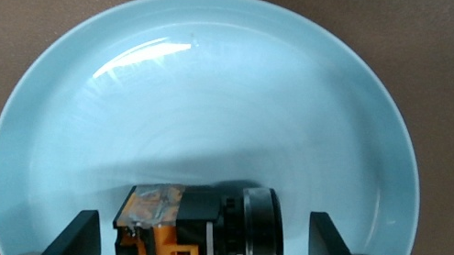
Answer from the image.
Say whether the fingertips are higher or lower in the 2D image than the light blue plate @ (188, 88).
The fingertips are lower in the 2D image.
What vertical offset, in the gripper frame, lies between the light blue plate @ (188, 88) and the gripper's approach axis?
Moving 6.6 cm up aligns it.
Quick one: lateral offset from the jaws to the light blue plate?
0.6 cm left or so.
